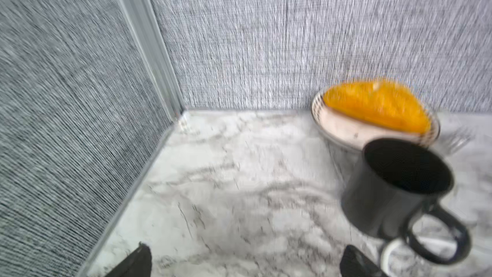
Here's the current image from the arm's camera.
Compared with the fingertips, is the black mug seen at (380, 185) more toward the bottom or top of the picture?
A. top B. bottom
A.
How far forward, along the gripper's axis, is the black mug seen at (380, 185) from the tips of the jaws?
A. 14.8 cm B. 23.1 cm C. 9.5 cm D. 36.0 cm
C.
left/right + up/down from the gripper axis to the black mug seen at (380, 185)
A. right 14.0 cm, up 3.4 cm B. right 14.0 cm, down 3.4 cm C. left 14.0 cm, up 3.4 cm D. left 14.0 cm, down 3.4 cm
B.
